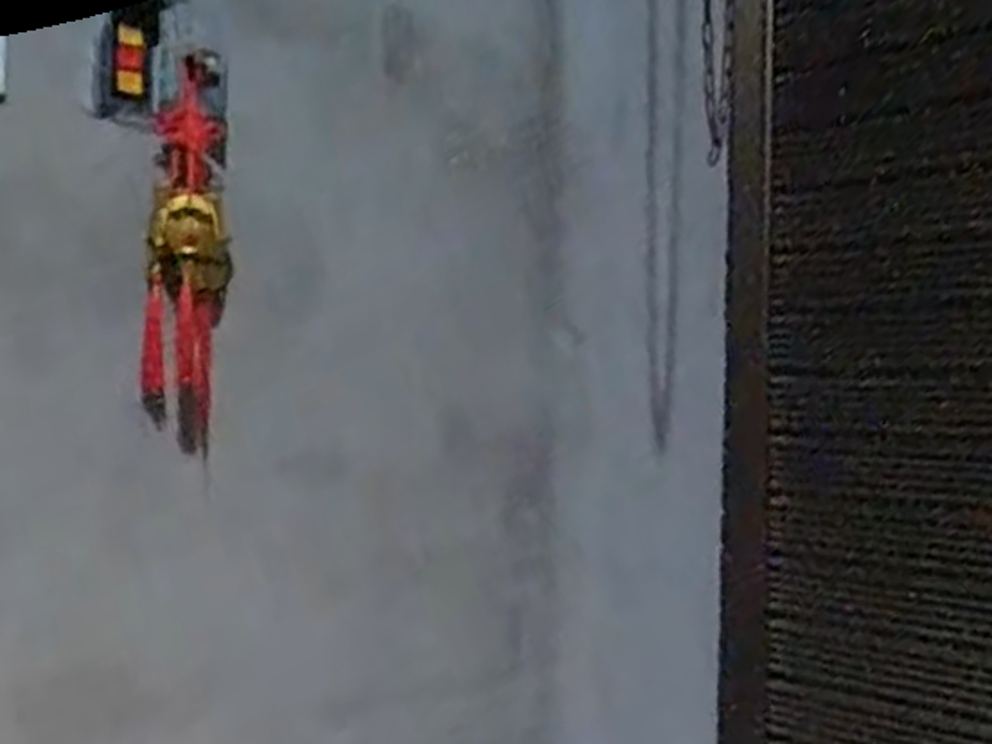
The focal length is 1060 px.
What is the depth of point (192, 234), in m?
0.913
